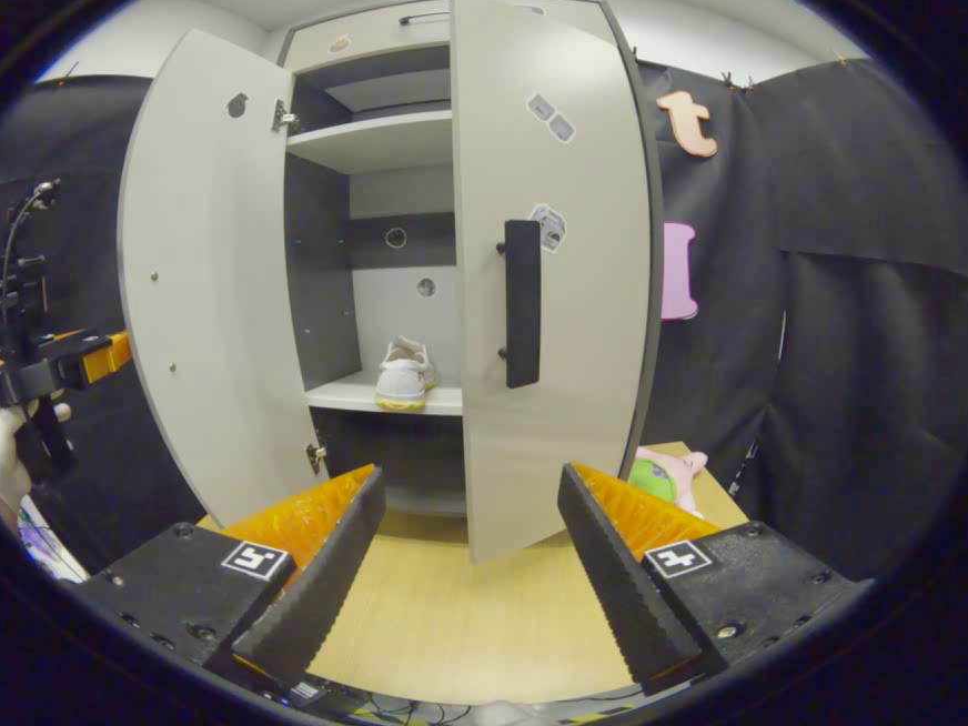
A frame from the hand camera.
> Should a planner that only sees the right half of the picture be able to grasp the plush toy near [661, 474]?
yes
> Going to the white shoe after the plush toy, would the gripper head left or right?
left
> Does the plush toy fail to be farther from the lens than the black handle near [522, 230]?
no
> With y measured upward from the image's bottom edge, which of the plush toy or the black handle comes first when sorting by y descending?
the black handle
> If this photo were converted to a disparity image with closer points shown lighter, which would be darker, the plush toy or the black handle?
the plush toy
